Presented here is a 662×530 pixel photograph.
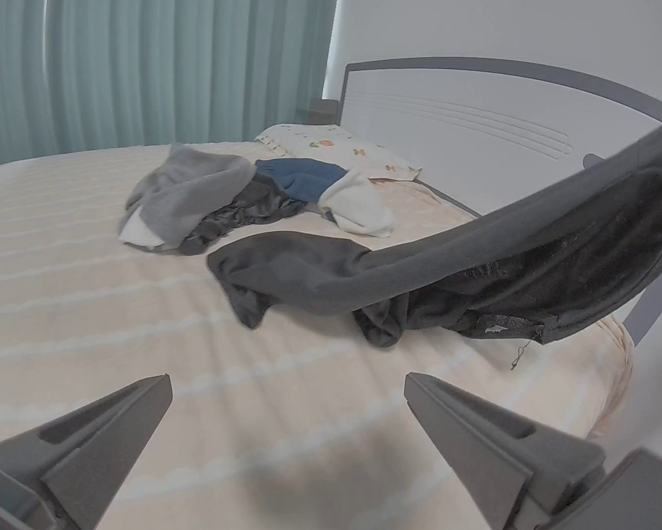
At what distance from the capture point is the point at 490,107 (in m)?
0.58

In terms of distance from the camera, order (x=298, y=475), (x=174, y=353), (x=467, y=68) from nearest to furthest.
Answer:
(x=298, y=475) → (x=174, y=353) → (x=467, y=68)

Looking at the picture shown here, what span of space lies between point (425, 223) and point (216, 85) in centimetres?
136.9

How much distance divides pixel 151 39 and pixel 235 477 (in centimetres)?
173.9

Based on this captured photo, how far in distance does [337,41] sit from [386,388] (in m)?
1.73

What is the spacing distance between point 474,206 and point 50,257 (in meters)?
0.96

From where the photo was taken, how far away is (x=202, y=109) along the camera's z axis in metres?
1.20

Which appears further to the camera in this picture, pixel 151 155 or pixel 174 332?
pixel 151 155

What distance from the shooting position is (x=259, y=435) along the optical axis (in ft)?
0.57

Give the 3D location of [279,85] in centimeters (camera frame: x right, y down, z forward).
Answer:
(-27.9, -110.7, 133.7)

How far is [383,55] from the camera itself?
35.84 inches

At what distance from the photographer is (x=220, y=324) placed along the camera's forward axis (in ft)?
0.83

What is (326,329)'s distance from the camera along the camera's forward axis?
28.3 cm

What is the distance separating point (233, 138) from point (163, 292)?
4.711 feet

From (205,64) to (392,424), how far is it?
1676 millimetres

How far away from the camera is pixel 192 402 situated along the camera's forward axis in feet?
0.59

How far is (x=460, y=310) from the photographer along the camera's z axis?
0.27 m

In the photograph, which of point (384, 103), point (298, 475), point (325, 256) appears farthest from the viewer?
point (384, 103)

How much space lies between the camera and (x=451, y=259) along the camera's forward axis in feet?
0.61

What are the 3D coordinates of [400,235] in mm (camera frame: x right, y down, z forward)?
(144, -60, 527)

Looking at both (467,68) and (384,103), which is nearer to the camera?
(467,68)

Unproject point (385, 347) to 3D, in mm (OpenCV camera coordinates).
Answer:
(61, 88, 272)

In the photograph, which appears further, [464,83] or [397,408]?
[464,83]
